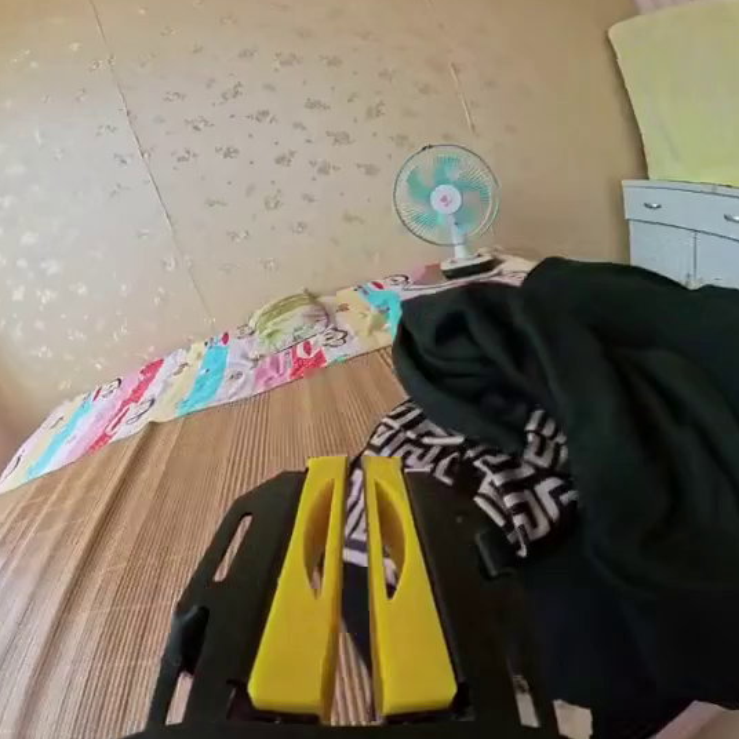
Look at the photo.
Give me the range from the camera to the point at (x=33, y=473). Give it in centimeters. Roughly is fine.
I'd estimate 90 centimeters.
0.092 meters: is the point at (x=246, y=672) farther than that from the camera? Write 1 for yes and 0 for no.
0
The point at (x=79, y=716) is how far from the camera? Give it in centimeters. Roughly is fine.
23 centimeters or so.
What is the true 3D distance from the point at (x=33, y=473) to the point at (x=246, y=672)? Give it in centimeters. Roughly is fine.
approx 135 centimeters
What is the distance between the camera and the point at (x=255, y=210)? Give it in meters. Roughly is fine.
1.51 meters, roughly.
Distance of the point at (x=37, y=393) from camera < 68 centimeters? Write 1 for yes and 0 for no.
0
